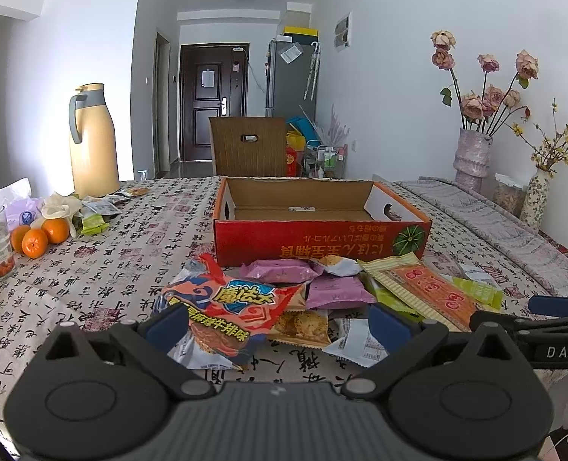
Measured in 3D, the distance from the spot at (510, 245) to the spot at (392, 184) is 463 millimetres.
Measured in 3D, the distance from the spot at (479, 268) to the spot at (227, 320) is 436 millimetres.
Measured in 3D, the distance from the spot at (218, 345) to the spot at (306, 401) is 154 millimetres.
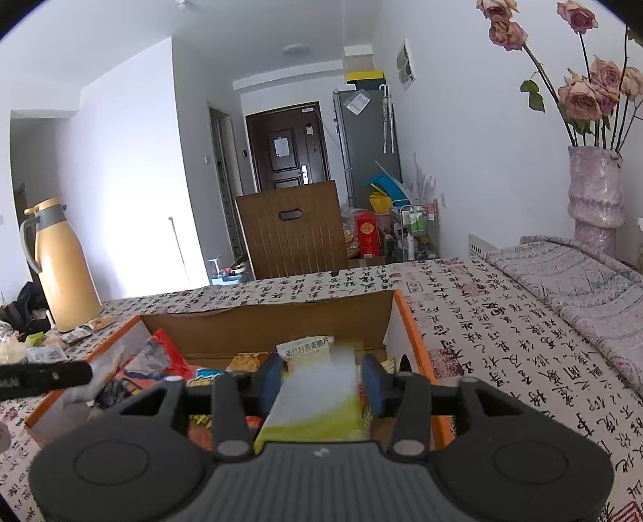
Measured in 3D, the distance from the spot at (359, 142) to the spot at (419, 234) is 1398 millimetres.
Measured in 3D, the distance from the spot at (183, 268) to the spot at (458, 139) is 2550 millimetres.
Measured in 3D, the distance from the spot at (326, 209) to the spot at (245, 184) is 3324 millimetres.
